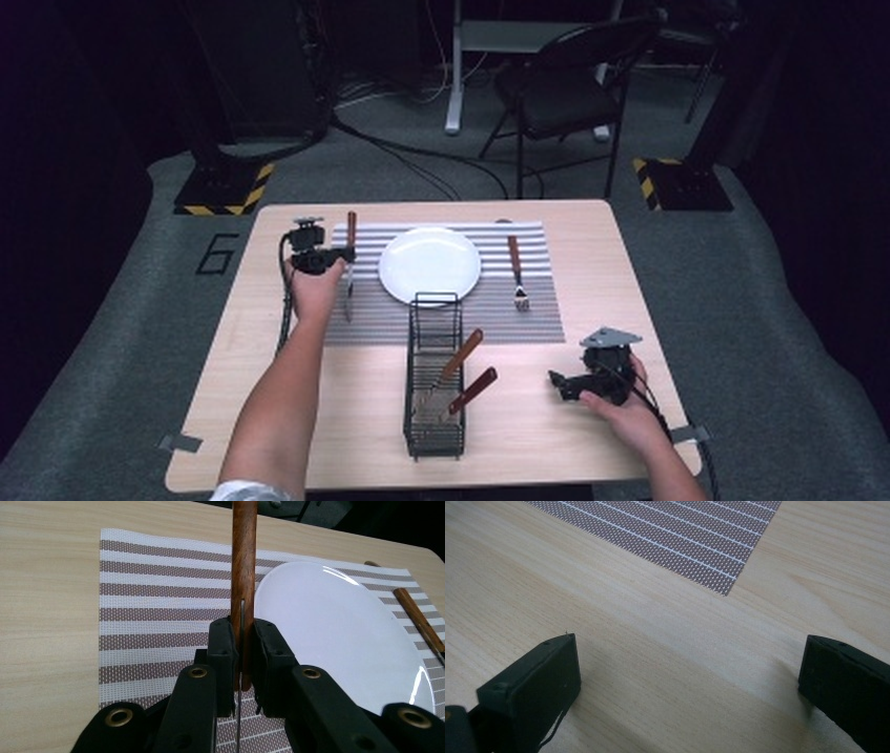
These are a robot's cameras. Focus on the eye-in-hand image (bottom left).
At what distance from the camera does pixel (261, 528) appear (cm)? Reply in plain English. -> It's roughly 29.3 cm from the lens.
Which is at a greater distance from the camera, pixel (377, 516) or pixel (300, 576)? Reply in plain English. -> Looks like pixel (377, 516).
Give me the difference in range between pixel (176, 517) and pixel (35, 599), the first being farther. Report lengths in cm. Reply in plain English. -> About 8.9 cm.
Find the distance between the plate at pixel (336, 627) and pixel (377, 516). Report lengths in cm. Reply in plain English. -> approx 140.9 cm
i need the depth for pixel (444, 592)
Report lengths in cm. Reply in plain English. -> Its depth is about 38.9 cm.
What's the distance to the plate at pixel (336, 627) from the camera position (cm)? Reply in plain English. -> Somewhere near 24.0 cm.
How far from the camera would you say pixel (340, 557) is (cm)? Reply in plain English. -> 32.6 cm or so.
